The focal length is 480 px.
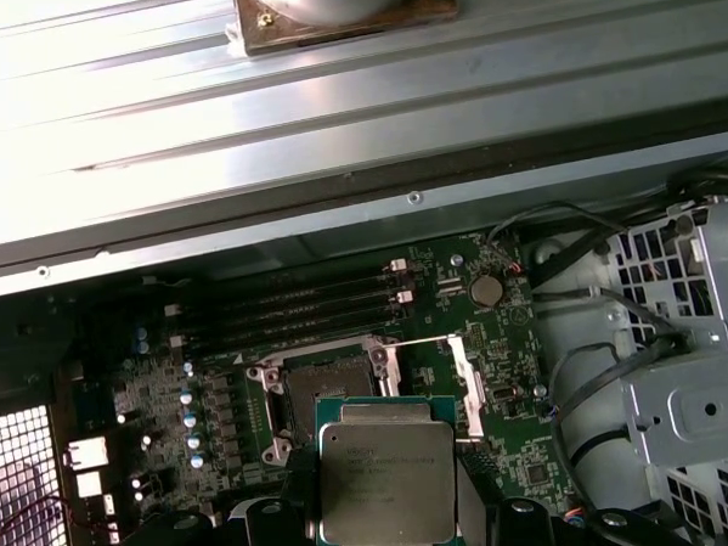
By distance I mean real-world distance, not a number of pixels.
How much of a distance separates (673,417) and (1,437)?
1.113 feet

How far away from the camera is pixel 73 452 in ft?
0.926

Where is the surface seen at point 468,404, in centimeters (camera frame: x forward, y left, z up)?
(26.5, -5.8, -7.3)

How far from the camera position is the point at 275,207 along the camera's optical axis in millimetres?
175

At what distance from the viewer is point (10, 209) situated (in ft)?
1.073

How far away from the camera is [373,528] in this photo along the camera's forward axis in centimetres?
14.8

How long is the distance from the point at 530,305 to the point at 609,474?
0.407 ft

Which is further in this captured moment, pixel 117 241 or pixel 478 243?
pixel 478 243

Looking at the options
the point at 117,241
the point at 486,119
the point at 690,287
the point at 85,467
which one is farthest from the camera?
the point at 486,119

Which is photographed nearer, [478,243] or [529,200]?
[529,200]

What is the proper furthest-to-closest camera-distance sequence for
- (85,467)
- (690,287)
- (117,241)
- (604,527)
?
(85,467), (690,287), (117,241), (604,527)

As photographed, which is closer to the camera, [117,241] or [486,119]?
[117,241]

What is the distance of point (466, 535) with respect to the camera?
5.23 inches

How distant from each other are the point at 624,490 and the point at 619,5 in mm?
328

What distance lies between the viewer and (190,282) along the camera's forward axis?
310mm

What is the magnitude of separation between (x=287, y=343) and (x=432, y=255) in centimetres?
11.2

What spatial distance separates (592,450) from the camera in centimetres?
31.6

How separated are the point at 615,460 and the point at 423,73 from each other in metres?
0.290

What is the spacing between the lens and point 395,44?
0.333 m

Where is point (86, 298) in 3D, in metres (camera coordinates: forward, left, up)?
(0.282, 0.165, -0.015)

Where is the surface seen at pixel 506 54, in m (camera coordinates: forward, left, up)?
(0.330, -0.097, 0.149)

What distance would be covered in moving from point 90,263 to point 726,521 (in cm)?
34.2

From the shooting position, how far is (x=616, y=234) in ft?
1.052
